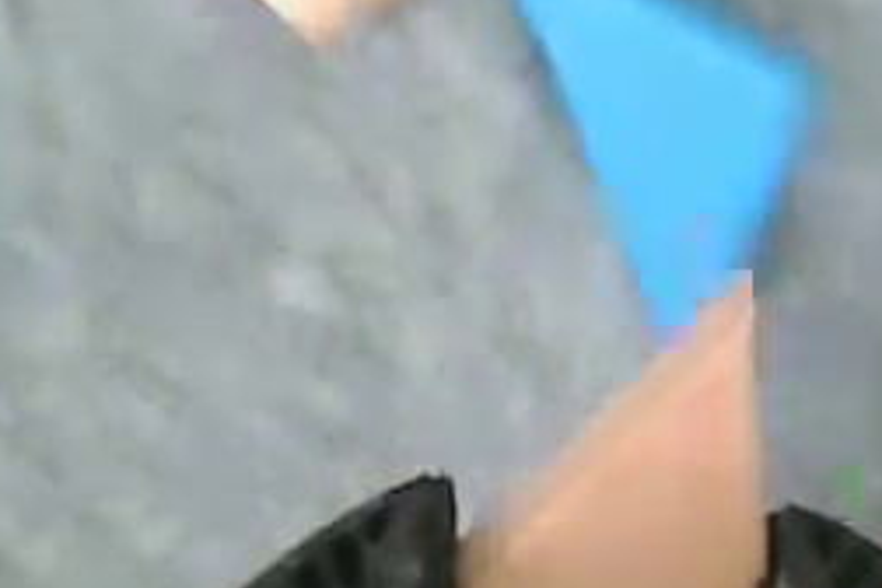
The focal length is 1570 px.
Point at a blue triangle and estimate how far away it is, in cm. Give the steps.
Position in the image: (691, 113)
Edge pixels: (580, 129), (770, 48)
Span in the image = sqrt((770 - 580)^2 + (129 - 48)^2) = 207 px
Actual span: about 2.0 cm
Depth = focal length * actual span / span in the image = 1570 * 2.0 / 207 = 15.2 cm
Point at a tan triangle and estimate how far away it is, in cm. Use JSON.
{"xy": [614, 586], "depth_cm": 12.6}
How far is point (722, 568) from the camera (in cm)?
12.8
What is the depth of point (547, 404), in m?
0.180
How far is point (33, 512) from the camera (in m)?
0.188
